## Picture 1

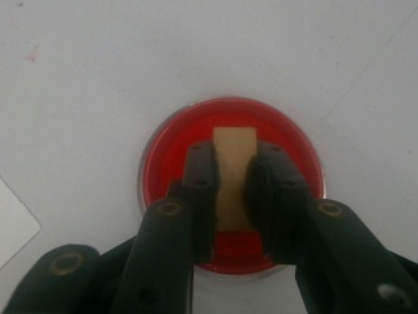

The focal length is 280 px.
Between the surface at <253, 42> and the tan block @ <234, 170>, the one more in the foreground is the tan block @ <234, 170>.
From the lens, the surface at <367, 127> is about 14.6 cm away.
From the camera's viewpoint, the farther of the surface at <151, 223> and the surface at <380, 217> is the surface at <380, 217>.
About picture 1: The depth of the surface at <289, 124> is 12.7 cm.
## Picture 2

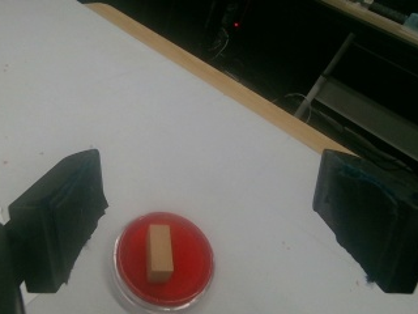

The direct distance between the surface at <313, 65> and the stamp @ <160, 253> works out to 161.7 cm.
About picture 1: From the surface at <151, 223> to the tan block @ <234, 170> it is 3.7 cm.
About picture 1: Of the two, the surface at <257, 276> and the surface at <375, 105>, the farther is the surface at <375, 105>.
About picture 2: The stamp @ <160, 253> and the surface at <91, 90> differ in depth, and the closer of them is the stamp @ <160, 253>.
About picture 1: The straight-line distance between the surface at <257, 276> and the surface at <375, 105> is 10.8 cm.
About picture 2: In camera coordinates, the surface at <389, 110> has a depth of 149.5 cm.
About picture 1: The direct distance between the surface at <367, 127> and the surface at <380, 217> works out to 4.6 cm.
